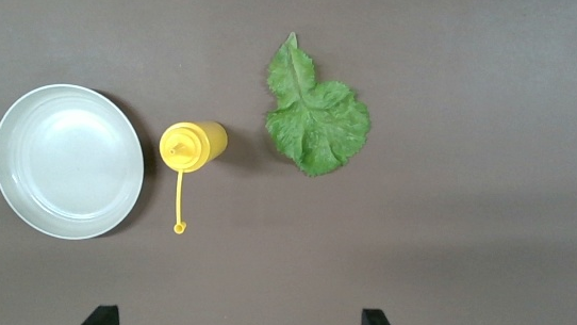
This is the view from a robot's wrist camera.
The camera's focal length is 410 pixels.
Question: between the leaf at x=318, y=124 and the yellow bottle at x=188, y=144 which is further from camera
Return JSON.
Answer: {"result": "leaf"}

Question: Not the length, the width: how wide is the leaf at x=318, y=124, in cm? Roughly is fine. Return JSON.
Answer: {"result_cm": 14}

